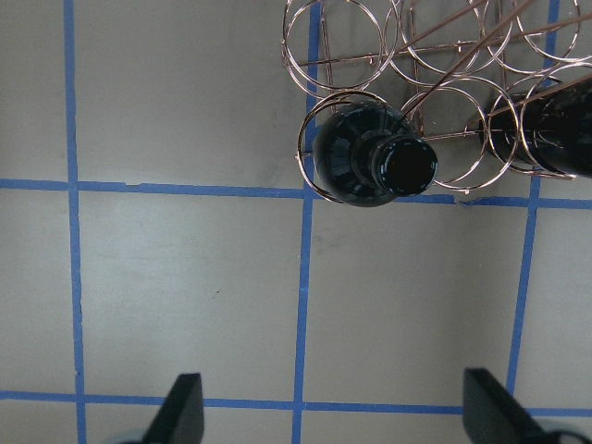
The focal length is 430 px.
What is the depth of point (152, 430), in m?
0.11
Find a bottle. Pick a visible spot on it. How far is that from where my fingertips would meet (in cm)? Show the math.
Where the fingertips would meet: pixel (330, 380), depth: about 16.0 cm
Bottle: pixel (373, 161), depth: about 20.5 cm
Forward = object depth - fingertip depth = 20.5 - 16.0 = 4.5 cm
Right of the fingertips: about 2.4 cm
Down from the fingertips: about -8.8 cm
Total distance = sqrt(forward^2 + right^2 + down^2) = sqrt(4.5^2 + 2.4^2 + (-8.8)^2) = 10.2 cm
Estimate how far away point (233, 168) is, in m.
0.44
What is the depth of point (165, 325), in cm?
46.6
